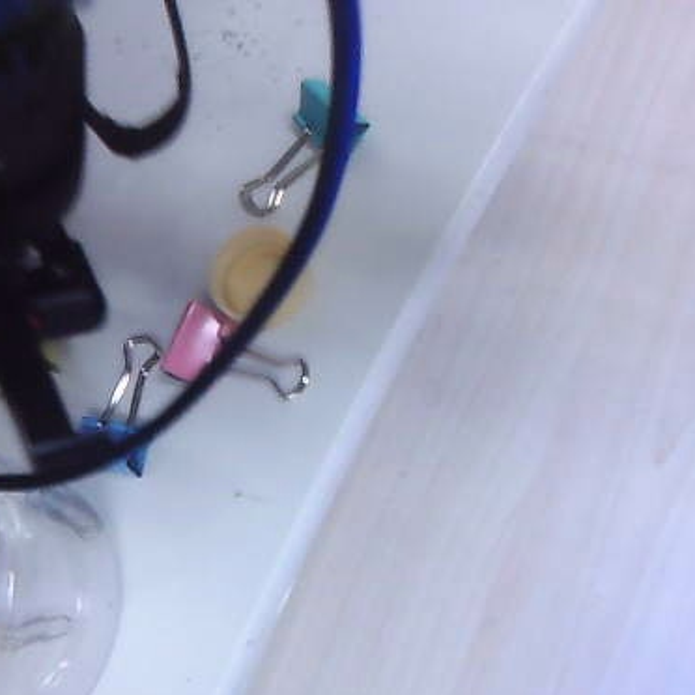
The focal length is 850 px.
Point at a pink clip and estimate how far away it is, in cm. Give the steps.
Location: (202, 331)
Opposite edges: (178, 379), (212, 310)
Span in pixels = √((212 − 178)² + (379 − 310)²) = 77 px
Actual span ≈ 2.6 cm
Depth = focal length × actual span / span in pixels = 850 × 2.6 / 77 = 28.7 cm
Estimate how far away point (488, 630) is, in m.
0.305
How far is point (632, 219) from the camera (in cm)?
32.9
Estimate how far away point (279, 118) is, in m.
0.308
